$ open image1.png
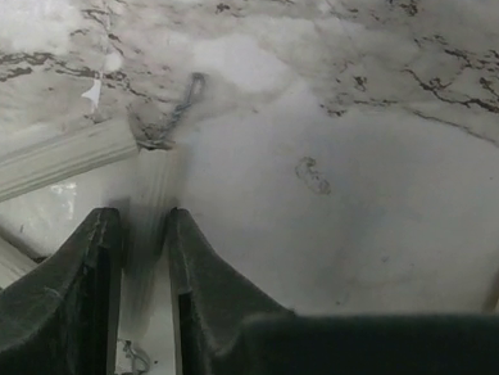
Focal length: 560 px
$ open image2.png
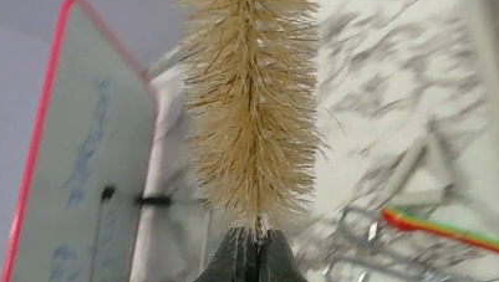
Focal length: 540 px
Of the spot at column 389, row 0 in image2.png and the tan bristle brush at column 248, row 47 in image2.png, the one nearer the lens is the tan bristle brush at column 248, row 47 in image2.png.
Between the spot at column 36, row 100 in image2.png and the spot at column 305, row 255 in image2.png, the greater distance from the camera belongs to the spot at column 36, row 100 in image2.png.
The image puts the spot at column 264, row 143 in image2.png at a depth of 11.1 cm.
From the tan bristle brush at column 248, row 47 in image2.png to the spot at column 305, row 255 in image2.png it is 44.8 cm.
